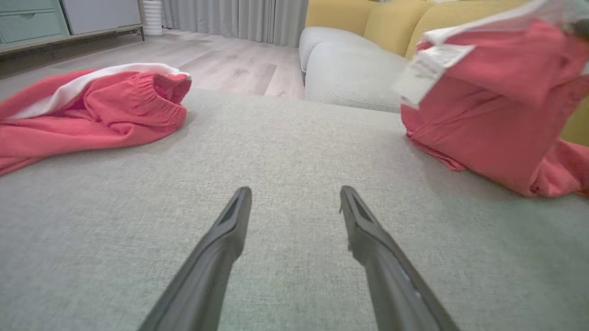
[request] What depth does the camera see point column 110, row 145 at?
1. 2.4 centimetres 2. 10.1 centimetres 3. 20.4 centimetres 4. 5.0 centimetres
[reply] 3.
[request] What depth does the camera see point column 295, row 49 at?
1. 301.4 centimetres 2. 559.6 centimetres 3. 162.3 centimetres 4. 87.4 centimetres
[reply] 1.
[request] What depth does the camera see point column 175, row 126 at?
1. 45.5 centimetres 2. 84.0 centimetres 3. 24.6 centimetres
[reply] 3.
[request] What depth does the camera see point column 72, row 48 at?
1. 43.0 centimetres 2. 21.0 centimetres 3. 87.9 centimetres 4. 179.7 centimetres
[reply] 4.
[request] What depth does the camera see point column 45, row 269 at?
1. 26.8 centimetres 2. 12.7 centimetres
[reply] 2.
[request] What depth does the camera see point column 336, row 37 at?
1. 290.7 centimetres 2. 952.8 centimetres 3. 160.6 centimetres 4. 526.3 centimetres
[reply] 3.
